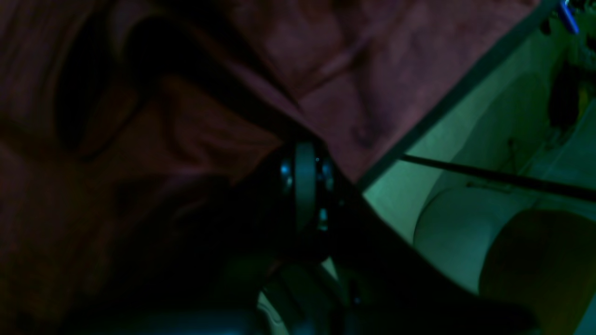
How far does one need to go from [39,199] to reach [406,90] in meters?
0.19

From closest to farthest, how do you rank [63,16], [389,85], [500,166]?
[63,16] < [389,85] < [500,166]

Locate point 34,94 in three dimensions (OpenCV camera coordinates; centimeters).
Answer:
(-9.3, -2.6, 8.5)

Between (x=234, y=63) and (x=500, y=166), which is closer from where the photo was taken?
(x=234, y=63)

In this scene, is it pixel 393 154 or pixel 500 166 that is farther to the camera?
pixel 500 166

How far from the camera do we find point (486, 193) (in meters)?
1.29

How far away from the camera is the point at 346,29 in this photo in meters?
0.13

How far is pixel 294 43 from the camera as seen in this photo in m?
0.12

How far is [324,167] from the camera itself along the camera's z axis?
9.1 centimetres

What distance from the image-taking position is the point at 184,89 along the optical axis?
0.11 meters

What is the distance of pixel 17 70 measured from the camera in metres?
0.08

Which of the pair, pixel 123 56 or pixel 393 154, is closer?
pixel 123 56

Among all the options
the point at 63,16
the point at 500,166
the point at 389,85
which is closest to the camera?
the point at 63,16

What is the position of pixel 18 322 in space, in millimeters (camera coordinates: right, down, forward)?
(-115, 61, 98)

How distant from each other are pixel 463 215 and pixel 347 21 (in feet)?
4.29

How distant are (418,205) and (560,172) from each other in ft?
4.13

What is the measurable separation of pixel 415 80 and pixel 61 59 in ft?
0.57

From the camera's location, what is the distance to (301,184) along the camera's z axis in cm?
9.4

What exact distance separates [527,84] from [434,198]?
1007mm

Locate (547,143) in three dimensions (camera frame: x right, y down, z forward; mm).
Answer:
(1823, -203, 1857)

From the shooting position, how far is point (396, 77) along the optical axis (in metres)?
0.15

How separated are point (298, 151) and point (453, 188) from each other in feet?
4.96

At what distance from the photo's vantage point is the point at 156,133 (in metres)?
0.10
